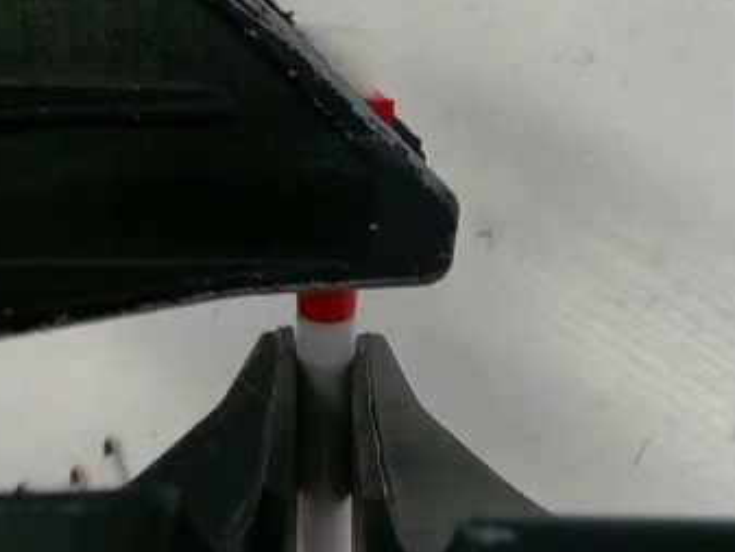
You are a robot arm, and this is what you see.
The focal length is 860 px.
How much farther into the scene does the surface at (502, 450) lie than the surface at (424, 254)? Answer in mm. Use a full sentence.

The depth gap between the surface at (424, 254) and the farther surface at (502, 450) is 164mm.

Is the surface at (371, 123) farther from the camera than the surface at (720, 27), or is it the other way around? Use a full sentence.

Given the surface at (371, 123) and the surface at (720, 27), the farther one from the lens is the surface at (720, 27).

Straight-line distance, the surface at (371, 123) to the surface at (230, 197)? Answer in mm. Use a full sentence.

The estimated distance from the surface at (230, 197) to the surface at (371, 123) is 19mm.

